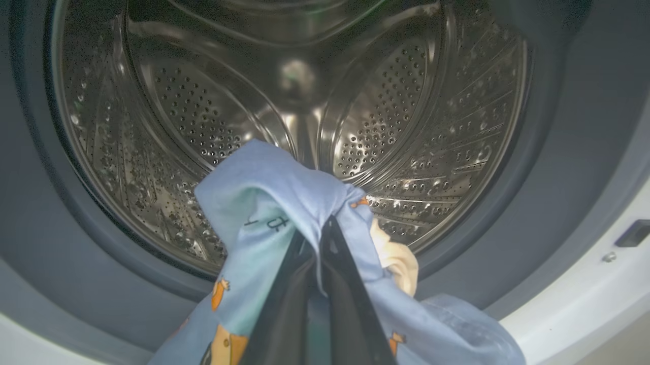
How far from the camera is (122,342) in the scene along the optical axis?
0.133m

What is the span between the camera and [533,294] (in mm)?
150

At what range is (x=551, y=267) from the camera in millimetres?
149

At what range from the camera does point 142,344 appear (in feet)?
0.464

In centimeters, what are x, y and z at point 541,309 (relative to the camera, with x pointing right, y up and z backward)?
(13.7, -8.4, -15.3)

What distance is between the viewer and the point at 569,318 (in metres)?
0.156

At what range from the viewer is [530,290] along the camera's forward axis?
15.0 cm

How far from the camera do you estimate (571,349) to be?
0.570 ft

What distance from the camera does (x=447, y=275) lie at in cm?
20.7

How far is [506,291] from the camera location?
16.0 cm
